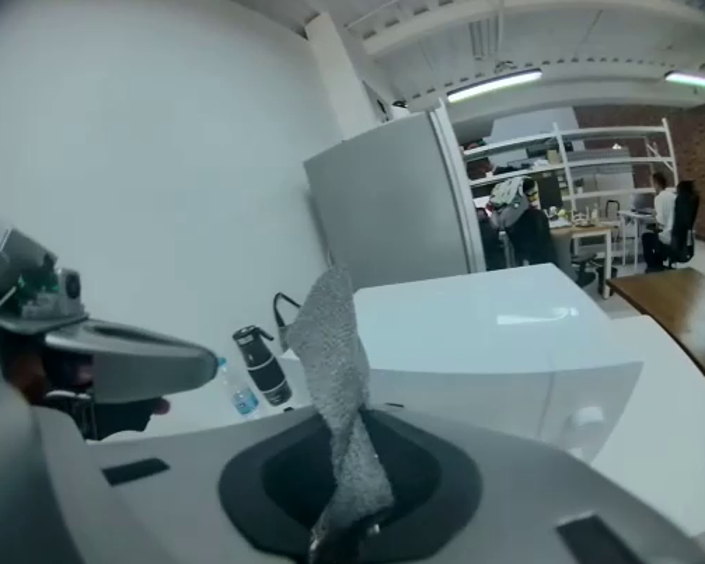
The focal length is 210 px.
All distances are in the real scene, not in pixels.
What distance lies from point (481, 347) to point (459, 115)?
13.353 ft

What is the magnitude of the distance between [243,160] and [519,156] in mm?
3962

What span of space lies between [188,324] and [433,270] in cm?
79.0

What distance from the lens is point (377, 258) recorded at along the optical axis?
804 mm

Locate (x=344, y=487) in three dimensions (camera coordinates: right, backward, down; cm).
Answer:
(-0.4, -7.6, 9.8)

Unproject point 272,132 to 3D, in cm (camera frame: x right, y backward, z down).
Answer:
(-35.6, -81.7, -67.1)

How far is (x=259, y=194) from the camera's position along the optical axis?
2.423ft

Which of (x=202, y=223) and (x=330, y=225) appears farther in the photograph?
(x=330, y=225)

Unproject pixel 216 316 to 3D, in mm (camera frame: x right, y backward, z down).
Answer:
(-394, -548, 95)

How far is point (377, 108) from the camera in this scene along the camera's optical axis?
1258mm

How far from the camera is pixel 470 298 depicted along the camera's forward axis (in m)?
0.321

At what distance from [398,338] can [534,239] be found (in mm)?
1619

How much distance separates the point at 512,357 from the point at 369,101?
5.241ft

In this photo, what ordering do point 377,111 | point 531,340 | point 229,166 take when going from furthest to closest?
point 377,111
point 229,166
point 531,340

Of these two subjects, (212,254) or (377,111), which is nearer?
(212,254)

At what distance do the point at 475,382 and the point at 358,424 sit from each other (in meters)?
0.148

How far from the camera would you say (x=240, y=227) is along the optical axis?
65.8 centimetres

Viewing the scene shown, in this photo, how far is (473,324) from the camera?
24.9 cm

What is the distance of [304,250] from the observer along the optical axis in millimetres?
893

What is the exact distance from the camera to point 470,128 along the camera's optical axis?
9.678 feet

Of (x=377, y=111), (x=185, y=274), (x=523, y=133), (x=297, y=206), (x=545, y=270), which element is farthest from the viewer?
(x=523, y=133)

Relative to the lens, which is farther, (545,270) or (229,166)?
(229,166)

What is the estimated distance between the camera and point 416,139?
616mm
